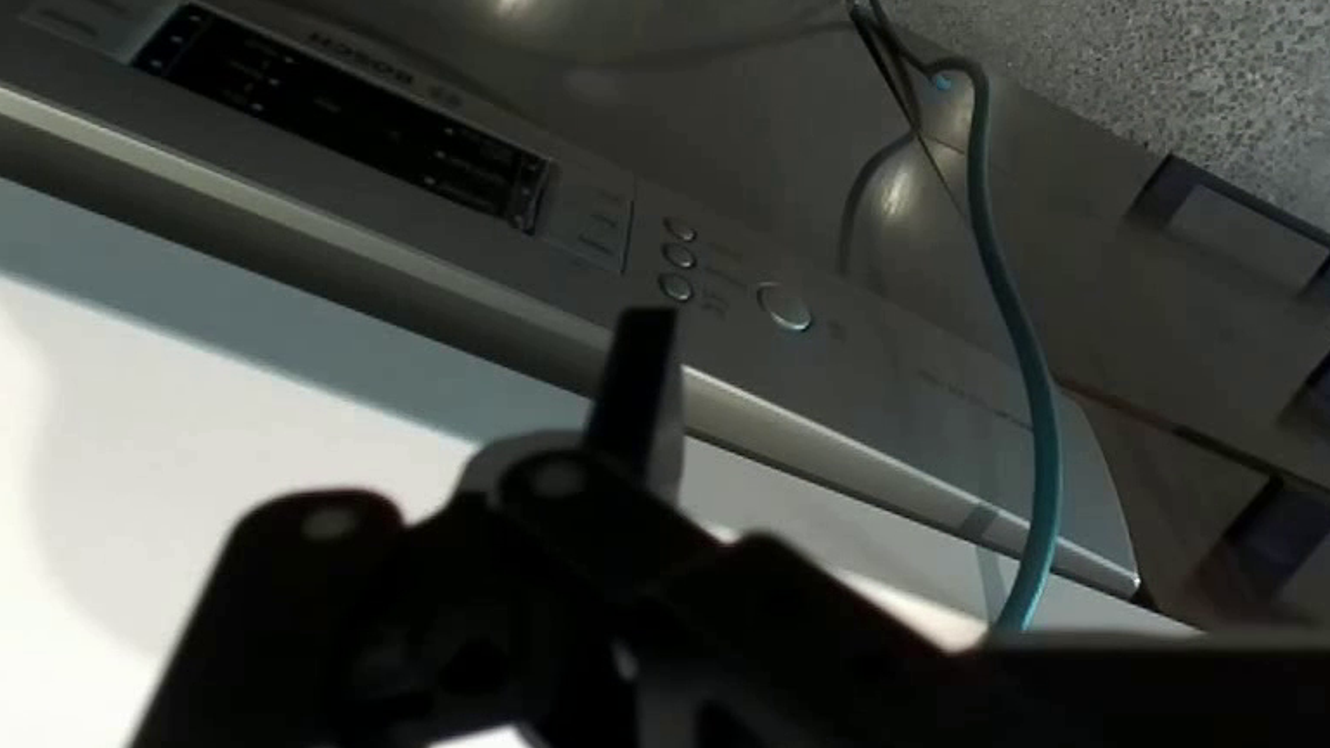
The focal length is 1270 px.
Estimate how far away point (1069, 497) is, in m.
0.444
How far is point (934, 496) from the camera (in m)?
0.406
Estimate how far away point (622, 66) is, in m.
0.617
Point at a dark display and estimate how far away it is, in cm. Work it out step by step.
Location: (205, 52)
Edges: (158, 33), (539, 193)
Size in the image = sqrt((539 - 158)^2 + (193 - 33)^2) = 413 px
Physical size ≈ 11.8 cm
Depth = focal length * physical size / size in the image = 1270 * 11.8 / 413 = 36.3 cm
